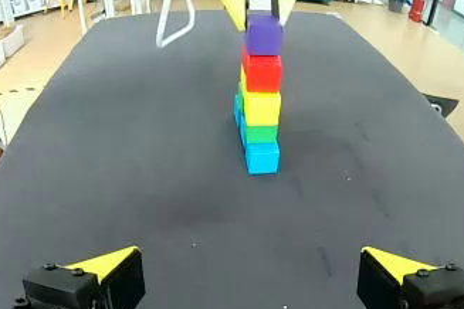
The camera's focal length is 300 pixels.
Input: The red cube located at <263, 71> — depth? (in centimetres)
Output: 26.0 centimetres.
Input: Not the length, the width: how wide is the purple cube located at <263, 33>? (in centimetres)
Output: 3.3 centimetres.
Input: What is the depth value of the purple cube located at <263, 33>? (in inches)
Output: 9.9 inches.
